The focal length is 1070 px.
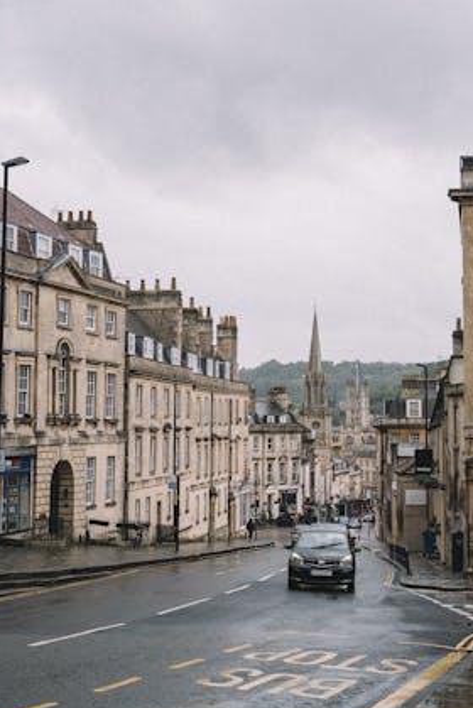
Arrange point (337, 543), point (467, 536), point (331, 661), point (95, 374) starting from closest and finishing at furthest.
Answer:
point (331, 661)
point (337, 543)
point (467, 536)
point (95, 374)

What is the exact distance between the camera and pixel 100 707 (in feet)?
39.9

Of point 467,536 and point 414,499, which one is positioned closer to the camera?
point 467,536

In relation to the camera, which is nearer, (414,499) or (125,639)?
(125,639)

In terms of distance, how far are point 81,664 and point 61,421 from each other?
104ft

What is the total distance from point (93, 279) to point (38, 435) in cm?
899

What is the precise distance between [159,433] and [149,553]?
1720 cm

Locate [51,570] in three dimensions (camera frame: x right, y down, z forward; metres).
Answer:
(-5.23, 6.12, 30.65)

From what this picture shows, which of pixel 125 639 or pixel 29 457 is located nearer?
pixel 125 639

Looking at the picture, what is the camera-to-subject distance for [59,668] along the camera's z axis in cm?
1479

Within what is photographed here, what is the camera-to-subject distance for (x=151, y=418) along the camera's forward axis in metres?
58.2

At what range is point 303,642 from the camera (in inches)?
696

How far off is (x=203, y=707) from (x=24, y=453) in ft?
105

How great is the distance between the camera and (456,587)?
30162 mm

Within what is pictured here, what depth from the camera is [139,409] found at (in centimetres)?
5597

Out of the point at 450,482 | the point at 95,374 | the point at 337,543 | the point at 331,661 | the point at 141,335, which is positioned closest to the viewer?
the point at 331,661

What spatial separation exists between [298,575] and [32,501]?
18.9 metres

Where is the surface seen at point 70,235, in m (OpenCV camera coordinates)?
(-8.54, -6.08, 55.19)

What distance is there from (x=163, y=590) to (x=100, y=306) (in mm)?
25003

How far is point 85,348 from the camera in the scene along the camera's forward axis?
4899 cm

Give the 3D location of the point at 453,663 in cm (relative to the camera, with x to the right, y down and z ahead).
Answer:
(322, 458, 1585)

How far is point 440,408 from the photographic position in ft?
164

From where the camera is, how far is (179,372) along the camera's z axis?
2501 inches
